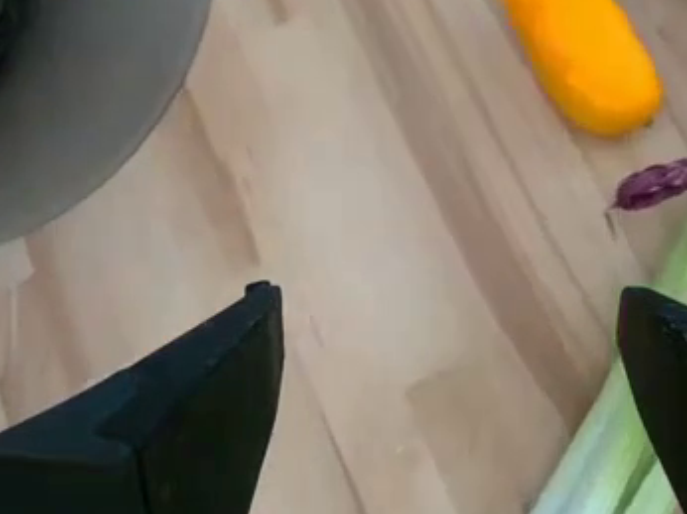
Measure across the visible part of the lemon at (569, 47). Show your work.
Actual span ≈ 5.6 cm
Endpoints: (533, 66), (629, 18)
Apparent span = √((629 − 533)² + (66 − 18)²) = 107 px
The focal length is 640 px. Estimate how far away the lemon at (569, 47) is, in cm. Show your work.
Depth = focal length × actual span ÷ apparent span = 640 × 5.6 ÷ 107 = 33.5 cm
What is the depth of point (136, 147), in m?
0.416
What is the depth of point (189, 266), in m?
0.396
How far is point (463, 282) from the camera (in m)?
0.373
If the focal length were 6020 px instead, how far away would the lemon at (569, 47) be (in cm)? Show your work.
Depth = focal length × actual span ÷ apparent span = 6020 × 5.6 ÷ 107 = 315.1 cm
